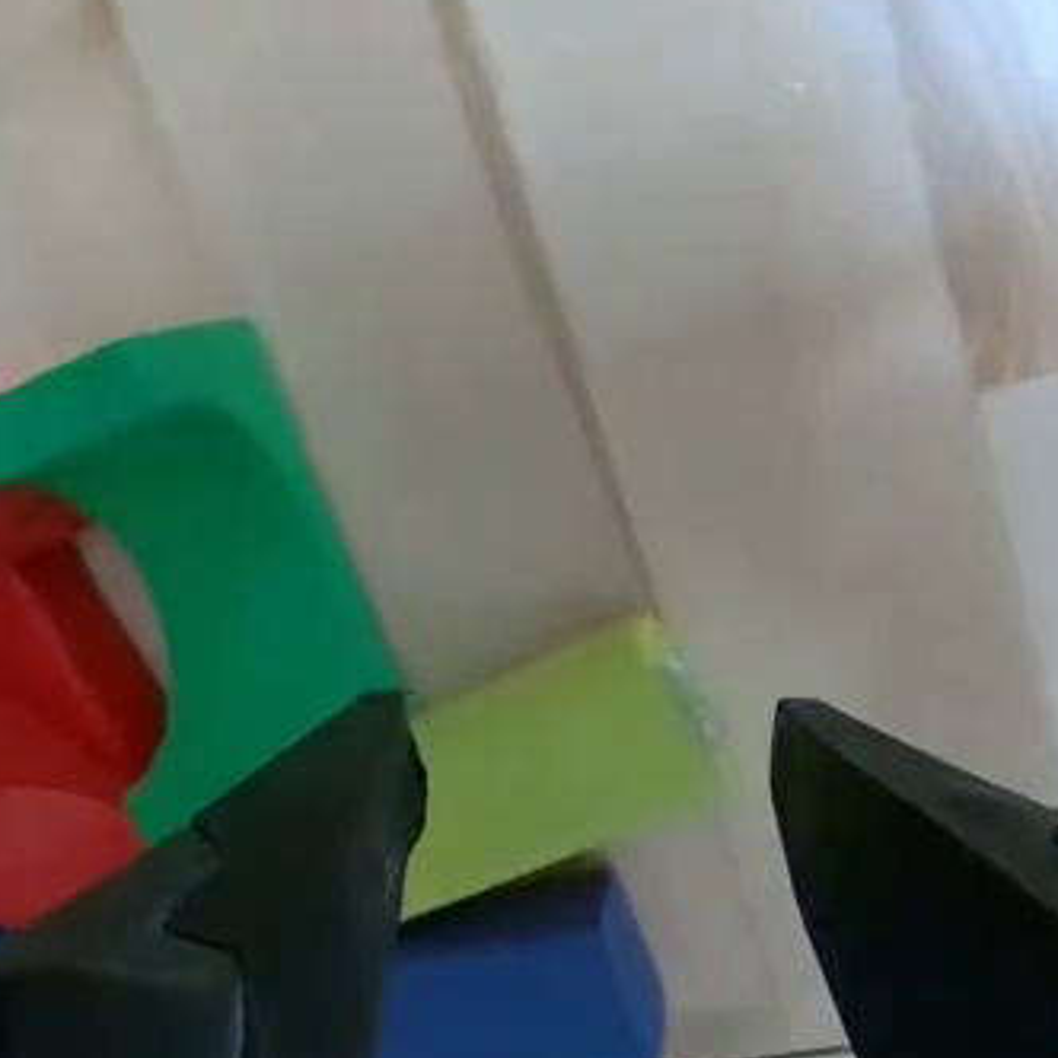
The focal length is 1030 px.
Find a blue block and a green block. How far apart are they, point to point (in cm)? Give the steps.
Blue block: pixel (524, 986), depth: about 14.4 cm
Green block: pixel (565, 756), depth: about 13.2 cm
Difference in the image plane: about 3.5 cm
Depth difference = 14.4 - 13.2 = 1.2 cm
Straight-line distance = sqrt(difference in the image plane^2 + depth difference^2) = sqrt(3.5^2 + 1.2^2) = 3.7 cm
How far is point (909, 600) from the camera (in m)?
0.13
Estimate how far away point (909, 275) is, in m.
0.12
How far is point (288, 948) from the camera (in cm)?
6.4
